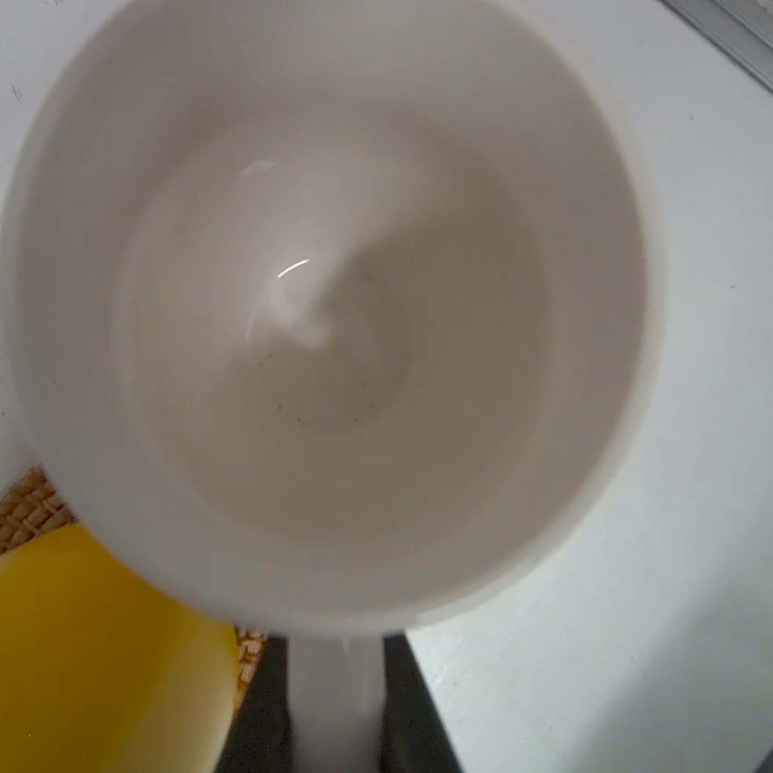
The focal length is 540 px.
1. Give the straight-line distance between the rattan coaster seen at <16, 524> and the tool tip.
~0.131 m.
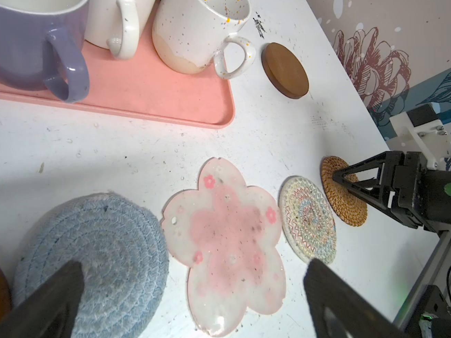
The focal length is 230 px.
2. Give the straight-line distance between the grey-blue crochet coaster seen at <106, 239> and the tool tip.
~0.114 m.
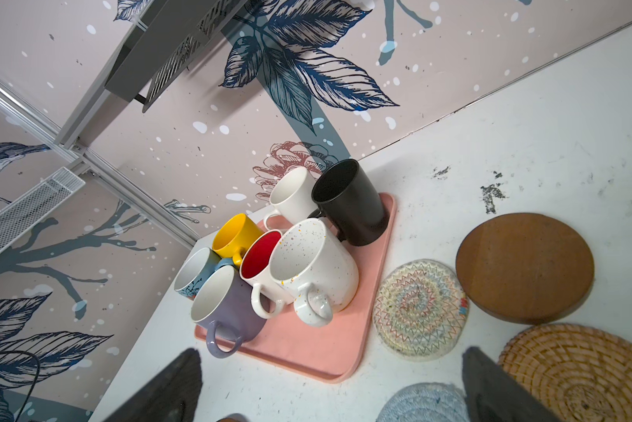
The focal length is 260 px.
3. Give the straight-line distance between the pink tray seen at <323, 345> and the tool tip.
~0.258 m.
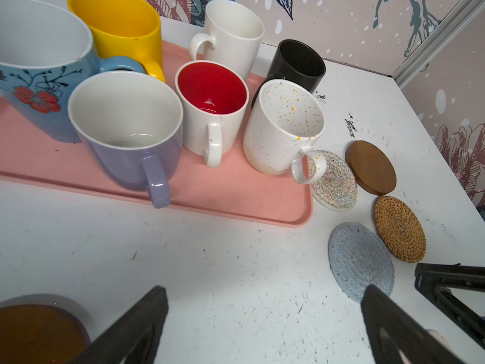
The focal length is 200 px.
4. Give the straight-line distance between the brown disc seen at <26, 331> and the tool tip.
~0.195 m.
